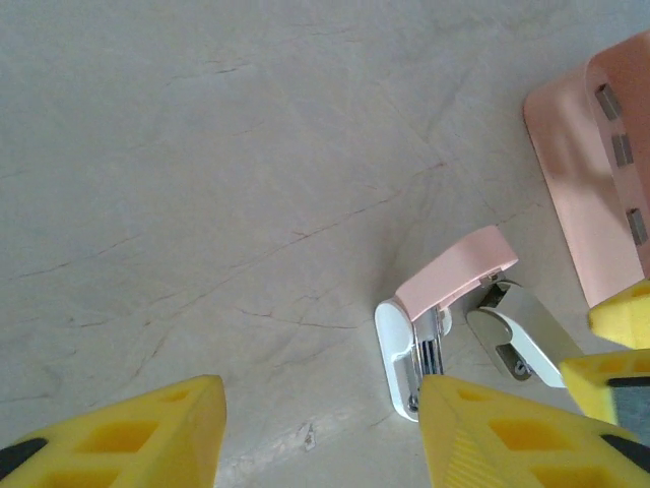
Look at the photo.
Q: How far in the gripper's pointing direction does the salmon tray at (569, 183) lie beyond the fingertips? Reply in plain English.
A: In the pointing direction, the distance still to close between the jaws and the salmon tray at (569, 183) is 178 millimetres.
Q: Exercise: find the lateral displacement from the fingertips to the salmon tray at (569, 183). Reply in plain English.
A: Measured left/right from the fingertips, the salmon tray at (569, 183) sits 161 millimetres to the right.
